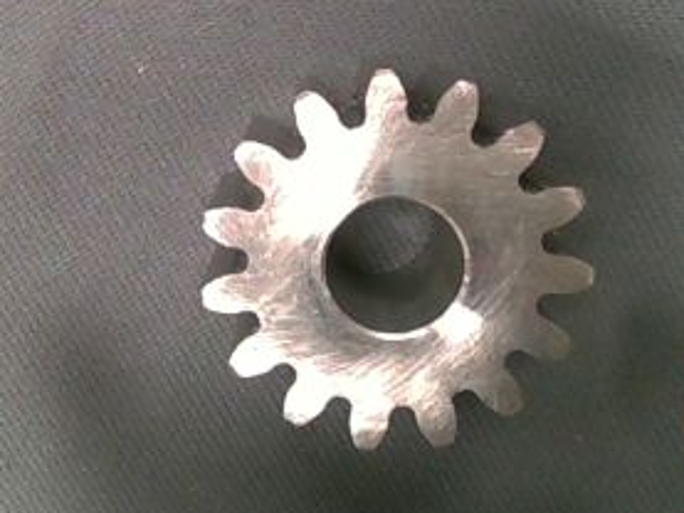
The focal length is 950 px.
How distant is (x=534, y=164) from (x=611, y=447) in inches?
1.56

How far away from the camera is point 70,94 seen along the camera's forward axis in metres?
0.120

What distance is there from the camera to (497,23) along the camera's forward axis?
0.119 metres

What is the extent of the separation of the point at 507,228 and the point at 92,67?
56 mm

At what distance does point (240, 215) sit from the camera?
11.1 cm

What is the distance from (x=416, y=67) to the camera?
0.120m

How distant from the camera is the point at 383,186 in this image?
0.360 ft

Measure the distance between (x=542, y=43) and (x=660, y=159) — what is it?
0.021 m

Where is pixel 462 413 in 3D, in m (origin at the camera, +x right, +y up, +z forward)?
(0.016, -0.020, 0.131)

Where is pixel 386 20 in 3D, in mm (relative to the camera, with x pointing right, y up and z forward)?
(6, 30, 119)

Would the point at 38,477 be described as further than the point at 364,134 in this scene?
Yes

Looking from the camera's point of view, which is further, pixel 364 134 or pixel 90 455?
pixel 90 455

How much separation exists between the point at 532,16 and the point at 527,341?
1.58 inches

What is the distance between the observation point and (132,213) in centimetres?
12.4

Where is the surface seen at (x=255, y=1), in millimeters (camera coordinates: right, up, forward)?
(-11, 33, 118)

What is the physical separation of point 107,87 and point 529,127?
54mm

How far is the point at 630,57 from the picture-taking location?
120mm

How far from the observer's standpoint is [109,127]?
0.122 m

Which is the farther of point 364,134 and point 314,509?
point 314,509

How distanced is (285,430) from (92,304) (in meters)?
0.031

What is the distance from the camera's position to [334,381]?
0.117 m
